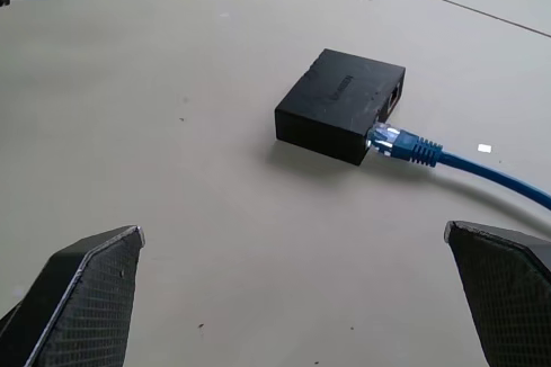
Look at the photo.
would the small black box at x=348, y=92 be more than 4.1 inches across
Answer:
nope
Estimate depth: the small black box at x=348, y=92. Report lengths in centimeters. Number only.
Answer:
20.8
